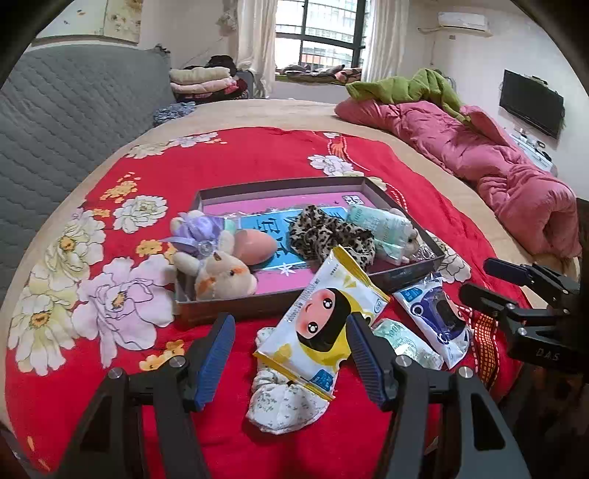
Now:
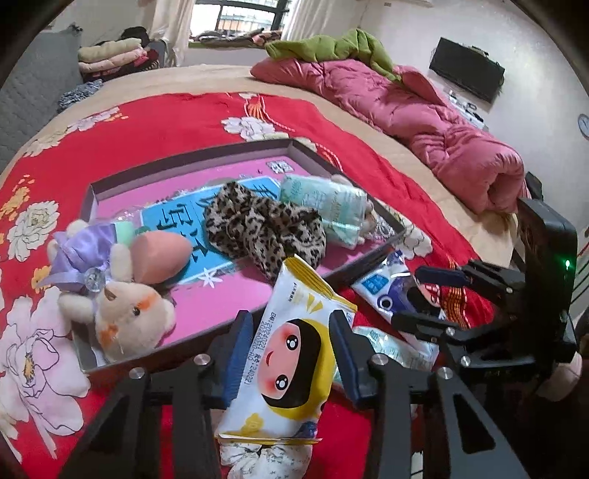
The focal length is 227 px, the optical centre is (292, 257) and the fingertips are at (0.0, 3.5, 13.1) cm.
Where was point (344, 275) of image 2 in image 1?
[387, 284]
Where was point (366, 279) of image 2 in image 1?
[405, 290]
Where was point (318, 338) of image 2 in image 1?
[348, 307]
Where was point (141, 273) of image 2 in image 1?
[238, 254]
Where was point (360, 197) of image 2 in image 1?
[405, 223]
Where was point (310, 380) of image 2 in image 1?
[336, 336]
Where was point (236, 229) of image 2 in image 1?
[311, 239]
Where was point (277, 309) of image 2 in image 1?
[320, 278]
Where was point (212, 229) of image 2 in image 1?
[294, 237]
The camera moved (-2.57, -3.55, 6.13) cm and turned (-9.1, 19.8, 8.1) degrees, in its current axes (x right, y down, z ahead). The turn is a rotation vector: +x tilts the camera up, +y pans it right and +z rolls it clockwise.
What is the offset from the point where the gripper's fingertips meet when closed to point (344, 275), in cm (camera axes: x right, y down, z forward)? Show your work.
In image 1: (387, 284)
Lens distortion: too large to triangulate
Depth ≈ 18.0 cm
Right of the camera = (x − centre x) × depth / focal length = (344 − 292) × 18.0 / 227 = 4.1 cm
Down from the camera = (y − centre y) × depth / focal length = (275 − 257) × 18.0 / 227 = 1.4 cm
Offset = (right, down, depth) − fingertips = (4.1, 1.4, 18.0) − (0.0, 3.5, 13.1) = (4.1, -2.1, 4.9) cm
Between the fingers? no
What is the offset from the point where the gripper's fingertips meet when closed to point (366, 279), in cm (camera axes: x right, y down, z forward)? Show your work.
In image 1: (405, 290)
Lens distortion: too large to triangulate
Depth ≈ 20.0 cm
Right of the camera ≈ 6.8 cm
Down from the camera ≈ 2.0 cm
Offset = (right, down, depth) − fingertips = (6.8, 2.0, 20.0) − (0.0, 3.5, 13.1) = (6.8, -1.5, 6.9) cm
Between the fingers? no
